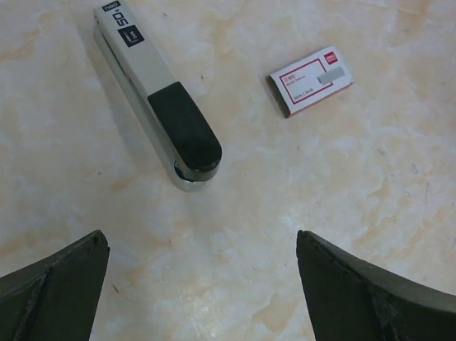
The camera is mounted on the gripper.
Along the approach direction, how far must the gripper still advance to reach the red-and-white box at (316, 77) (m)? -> The red-and-white box at (316, 77): 0.175 m.
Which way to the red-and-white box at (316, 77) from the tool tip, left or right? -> From what I can see, right.
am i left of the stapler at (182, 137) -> no
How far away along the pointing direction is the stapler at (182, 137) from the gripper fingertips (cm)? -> Roughly 8.2 cm.
